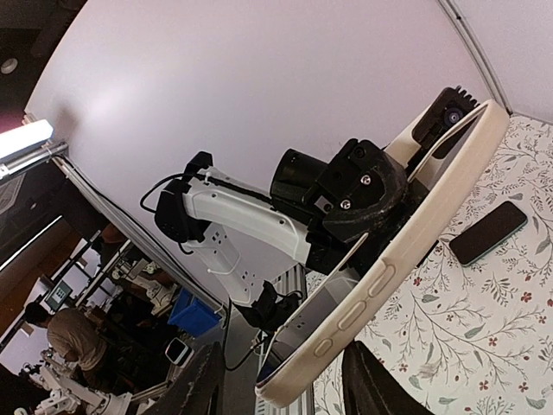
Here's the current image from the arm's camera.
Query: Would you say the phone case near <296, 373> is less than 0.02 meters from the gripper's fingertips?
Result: yes
